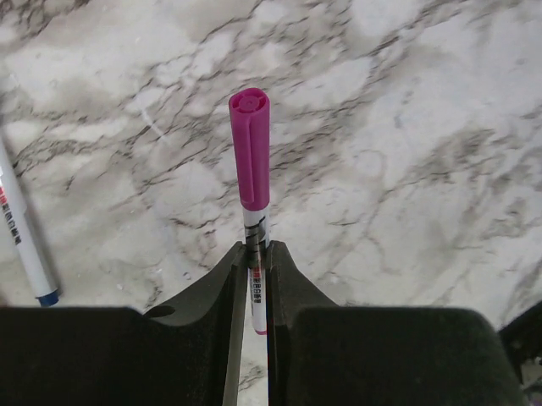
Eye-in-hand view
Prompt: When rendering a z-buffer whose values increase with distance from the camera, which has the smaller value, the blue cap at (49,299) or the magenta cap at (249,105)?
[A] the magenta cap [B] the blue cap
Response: A

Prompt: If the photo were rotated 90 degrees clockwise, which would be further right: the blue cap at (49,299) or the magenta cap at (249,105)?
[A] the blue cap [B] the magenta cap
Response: B

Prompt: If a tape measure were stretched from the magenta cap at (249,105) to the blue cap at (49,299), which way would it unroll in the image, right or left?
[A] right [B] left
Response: B

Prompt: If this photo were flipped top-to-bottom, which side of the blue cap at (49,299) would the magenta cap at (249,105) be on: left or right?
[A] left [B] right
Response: B

